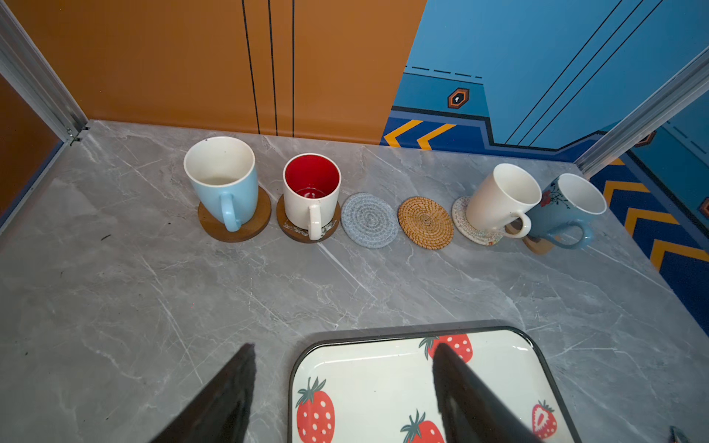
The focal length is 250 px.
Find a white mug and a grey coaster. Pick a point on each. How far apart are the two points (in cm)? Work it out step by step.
White mug: at (493, 196), depth ≈ 40.1 cm
Grey coaster: at (370, 223), depth ≈ 43.8 cm
Offset across the image ≈ 20.0 cm
Depth offset = 43.8 - 40.1 = 3.7 cm
Distance = √(offset across the image² + depth offset²) = √(20.0² + 3.7²) = 20.3 cm
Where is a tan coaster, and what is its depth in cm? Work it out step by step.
Location: (424, 219)
Opposite edges: (404, 201), (447, 244)
Size in pixels = √((447 - 404)² + (244 - 201)²) = 61 px
Physical size ≈ 10.7 cm
Depth = focal length · physical size / size in pixels = 250 · 10.7 / 61 = 43.9 cm
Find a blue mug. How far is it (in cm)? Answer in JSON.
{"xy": [220, 160], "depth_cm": 34.8}
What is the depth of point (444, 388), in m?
0.09
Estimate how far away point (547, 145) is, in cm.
64.6
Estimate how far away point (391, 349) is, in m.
0.33
